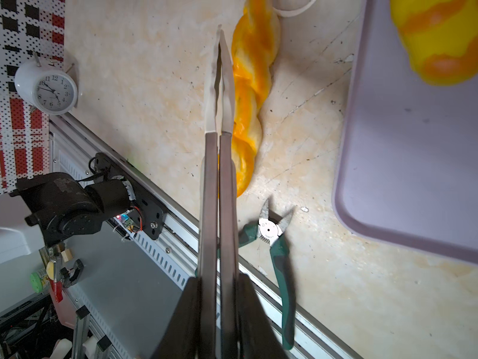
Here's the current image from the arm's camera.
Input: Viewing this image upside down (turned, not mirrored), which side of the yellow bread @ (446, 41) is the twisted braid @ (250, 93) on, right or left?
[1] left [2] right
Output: 2
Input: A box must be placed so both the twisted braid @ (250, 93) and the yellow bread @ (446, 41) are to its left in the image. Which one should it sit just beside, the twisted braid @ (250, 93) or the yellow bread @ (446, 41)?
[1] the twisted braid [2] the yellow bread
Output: 2
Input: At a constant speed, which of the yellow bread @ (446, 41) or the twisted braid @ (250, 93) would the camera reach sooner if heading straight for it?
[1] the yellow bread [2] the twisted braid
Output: 1
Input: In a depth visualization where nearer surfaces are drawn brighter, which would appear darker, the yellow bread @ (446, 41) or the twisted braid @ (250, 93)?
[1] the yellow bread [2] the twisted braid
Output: 2
